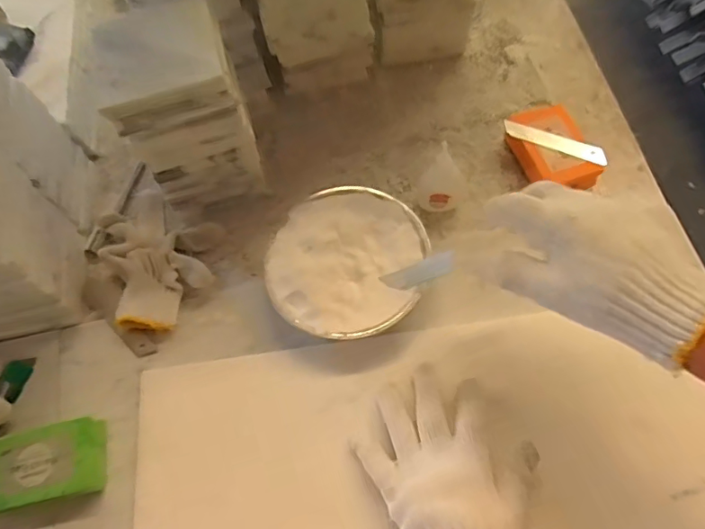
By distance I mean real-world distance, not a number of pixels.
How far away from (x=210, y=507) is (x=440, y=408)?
0.683 feet

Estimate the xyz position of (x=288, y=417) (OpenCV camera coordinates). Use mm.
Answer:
(-57, 136, 462)

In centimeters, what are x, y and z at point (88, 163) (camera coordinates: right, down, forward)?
(-30.2, -11.6, 59.6)

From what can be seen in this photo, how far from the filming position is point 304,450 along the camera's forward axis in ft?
1.489

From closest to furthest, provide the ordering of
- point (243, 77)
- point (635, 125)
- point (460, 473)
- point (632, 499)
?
point (460, 473) → point (632, 499) → point (243, 77) → point (635, 125)

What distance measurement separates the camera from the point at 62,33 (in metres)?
0.622

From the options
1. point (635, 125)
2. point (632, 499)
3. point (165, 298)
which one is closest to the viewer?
point (632, 499)

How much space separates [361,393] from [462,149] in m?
0.283

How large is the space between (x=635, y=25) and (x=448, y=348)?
1.583 meters

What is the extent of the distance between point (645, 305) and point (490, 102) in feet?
1.198

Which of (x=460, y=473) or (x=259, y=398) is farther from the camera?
(x=259, y=398)

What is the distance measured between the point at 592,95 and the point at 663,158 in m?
1.249

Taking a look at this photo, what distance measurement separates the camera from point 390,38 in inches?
23.88

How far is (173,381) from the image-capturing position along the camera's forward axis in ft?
1.532

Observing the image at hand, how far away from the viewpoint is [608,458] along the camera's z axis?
429 mm

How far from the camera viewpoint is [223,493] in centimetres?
43.9

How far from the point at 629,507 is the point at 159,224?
511 mm

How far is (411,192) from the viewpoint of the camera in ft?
1.798

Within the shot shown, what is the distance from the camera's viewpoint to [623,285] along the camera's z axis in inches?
11.69

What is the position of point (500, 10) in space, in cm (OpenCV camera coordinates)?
(18.7, -32.0, 65.6)

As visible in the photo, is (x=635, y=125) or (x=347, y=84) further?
(x=635, y=125)

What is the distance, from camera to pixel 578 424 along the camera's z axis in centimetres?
43.8
